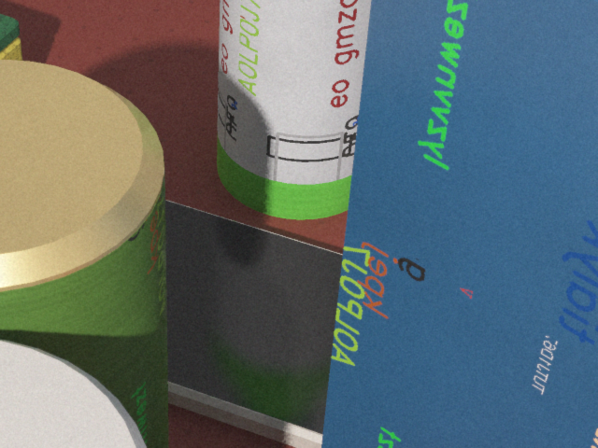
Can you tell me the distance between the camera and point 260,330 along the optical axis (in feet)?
1.220

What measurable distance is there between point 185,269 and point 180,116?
3.32 inches

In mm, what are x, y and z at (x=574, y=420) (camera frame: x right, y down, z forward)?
(52, 37, 248)

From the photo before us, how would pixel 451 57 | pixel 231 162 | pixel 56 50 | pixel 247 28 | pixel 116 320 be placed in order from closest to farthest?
pixel 451 57
pixel 116 320
pixel 247 28
pixel 231 162
pixel 56 50

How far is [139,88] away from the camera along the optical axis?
1.528 feet

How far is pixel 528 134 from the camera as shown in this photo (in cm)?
21.9

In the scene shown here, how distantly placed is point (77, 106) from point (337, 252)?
0.164 meters

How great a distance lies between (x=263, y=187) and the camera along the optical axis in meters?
0.414

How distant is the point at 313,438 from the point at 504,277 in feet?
0.395

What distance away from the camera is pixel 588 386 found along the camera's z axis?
240 mm

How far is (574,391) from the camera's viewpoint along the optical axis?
24.4 cm

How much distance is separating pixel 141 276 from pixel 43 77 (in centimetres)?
4.7

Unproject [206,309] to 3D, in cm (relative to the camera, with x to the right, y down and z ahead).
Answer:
(-2.7, 2.4, 37.7)

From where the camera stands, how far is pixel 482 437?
0.269 meters

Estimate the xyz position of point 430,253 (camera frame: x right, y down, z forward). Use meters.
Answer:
(0.025, 0.006, 0.250)

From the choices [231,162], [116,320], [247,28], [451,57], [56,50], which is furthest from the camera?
[56,50]

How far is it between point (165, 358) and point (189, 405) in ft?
0.244

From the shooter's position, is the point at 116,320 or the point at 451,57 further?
the point at 116,320

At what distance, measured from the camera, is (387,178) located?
0.813 feet

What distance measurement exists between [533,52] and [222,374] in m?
0.175

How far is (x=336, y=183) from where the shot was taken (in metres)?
0.413

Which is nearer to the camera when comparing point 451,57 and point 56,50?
point 451,57
